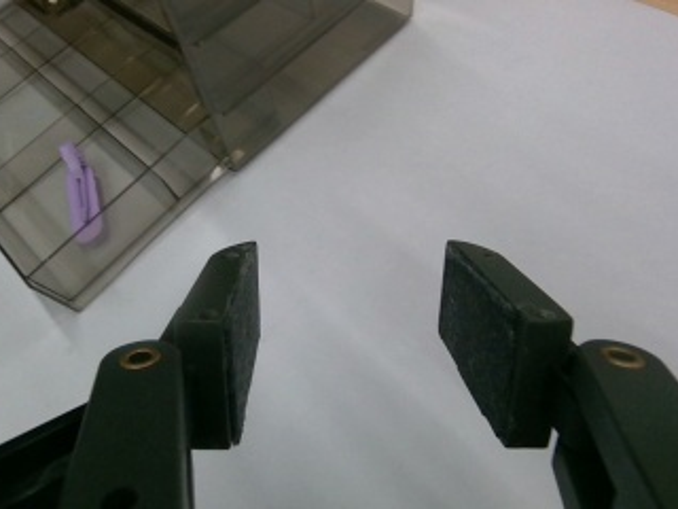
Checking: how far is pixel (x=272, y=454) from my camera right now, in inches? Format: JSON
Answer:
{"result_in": 6.4}
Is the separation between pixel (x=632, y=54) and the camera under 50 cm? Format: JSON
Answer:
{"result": true}
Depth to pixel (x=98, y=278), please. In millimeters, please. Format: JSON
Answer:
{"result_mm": 195}
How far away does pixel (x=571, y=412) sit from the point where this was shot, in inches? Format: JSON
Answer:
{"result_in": 2.8}
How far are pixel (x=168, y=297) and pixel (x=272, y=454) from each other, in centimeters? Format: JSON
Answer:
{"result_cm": 7.7}
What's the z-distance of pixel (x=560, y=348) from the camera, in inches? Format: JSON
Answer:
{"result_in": 2.9}
